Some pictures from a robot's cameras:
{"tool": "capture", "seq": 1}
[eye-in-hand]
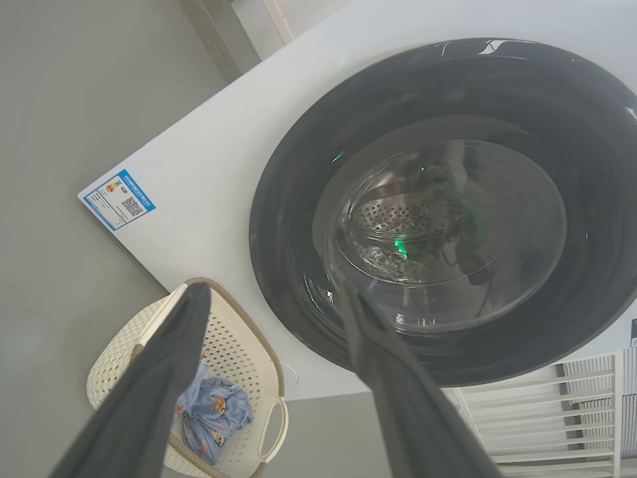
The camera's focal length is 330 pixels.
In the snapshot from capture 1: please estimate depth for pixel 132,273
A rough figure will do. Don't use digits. Fifty-two centimetres.
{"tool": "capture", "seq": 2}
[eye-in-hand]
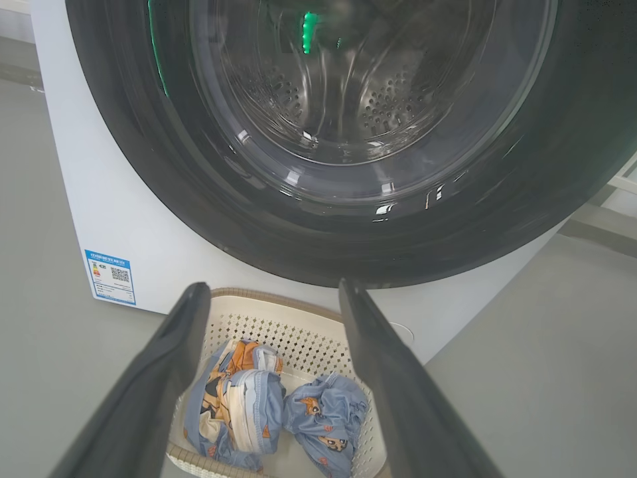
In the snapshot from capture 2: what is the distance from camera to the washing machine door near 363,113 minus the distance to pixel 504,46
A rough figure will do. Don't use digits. Seven centimetres.
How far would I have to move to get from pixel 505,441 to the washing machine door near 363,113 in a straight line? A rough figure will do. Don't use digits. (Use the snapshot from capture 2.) Fifty-seven centimetres.
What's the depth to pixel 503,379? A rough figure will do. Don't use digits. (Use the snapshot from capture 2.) Sixty-six centimetres.
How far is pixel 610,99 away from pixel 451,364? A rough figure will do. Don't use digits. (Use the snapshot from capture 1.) Thirty-eight centimetres.
